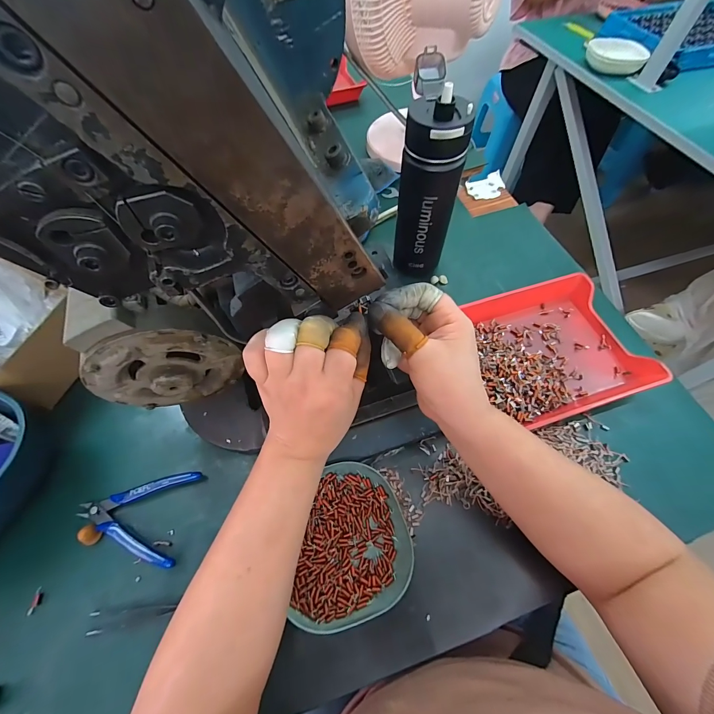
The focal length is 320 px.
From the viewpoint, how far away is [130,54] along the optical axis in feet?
0.321

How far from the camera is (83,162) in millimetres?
120

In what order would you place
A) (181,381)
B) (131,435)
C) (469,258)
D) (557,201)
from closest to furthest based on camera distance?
1. (181,381)
2. (131,435)
3. (469,258)
4. (557,201)

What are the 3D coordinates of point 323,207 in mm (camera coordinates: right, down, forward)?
(-17, -75, 163)

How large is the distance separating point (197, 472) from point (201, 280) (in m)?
0.267

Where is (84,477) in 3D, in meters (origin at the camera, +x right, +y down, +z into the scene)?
(-0.305, 0.135, 0.363)

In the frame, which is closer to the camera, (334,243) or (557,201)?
(334,243)

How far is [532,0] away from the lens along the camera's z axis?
1.056 meters

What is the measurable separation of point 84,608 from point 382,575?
286mm

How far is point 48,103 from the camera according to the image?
101mm

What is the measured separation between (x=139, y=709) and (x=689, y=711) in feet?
1.092

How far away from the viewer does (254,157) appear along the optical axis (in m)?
0.133

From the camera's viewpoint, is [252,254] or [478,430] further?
[478,430]

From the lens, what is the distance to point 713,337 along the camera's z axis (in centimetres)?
98.0

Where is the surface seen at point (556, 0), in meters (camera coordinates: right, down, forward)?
(0.643, -1.148, 1.046)

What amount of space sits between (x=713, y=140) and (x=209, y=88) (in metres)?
1.139

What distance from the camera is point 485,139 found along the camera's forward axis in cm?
157.7

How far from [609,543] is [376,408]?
0.736ft

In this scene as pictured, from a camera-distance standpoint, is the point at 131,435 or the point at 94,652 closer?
the point at 94,652

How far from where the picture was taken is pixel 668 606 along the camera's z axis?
0.226 meters

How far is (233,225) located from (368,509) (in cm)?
29.8

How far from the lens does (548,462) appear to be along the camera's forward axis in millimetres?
259

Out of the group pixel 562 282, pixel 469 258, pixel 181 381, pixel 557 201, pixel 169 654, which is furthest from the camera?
pixel 557 201
